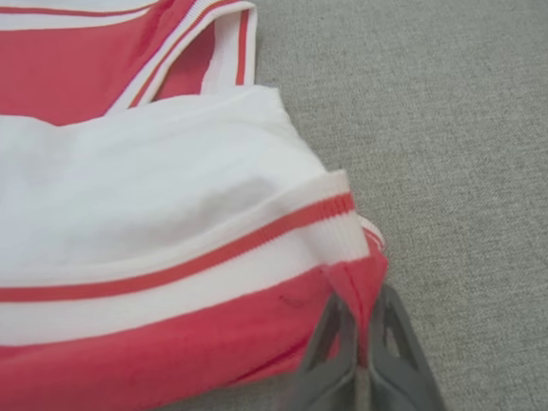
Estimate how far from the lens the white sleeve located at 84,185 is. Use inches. 6.6 inches.
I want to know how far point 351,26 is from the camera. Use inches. 9.7 inches.
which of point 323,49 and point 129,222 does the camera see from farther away Point 323,49.
